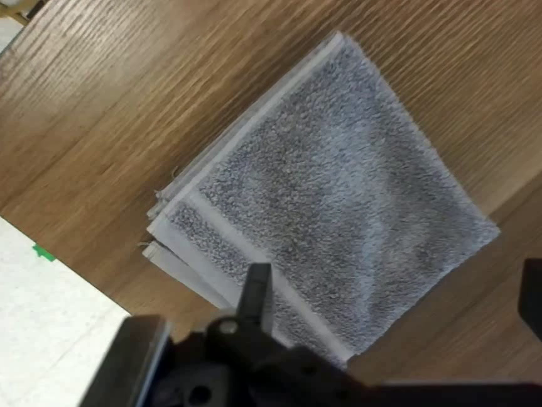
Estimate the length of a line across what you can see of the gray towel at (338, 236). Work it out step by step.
Real size ≈ 16.8 cm
Edges: (238, 120), (403, 312)
Size in pixels = √((403 - 238)² + (312 - 120)²) = 253 px
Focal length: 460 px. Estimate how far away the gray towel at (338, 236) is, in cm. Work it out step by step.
Distance from the camera = focal length · real size / size in pixels = 460 · 16.8 / 253 = 30.5 cm
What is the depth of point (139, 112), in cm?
27.9
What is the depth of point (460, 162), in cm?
31.2
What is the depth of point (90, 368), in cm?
108.5
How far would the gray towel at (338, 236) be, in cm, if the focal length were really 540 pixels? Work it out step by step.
Distance from the camera = focal length · real size / size in pixels = 540 · 16.8 / 253 = 35.9 cm
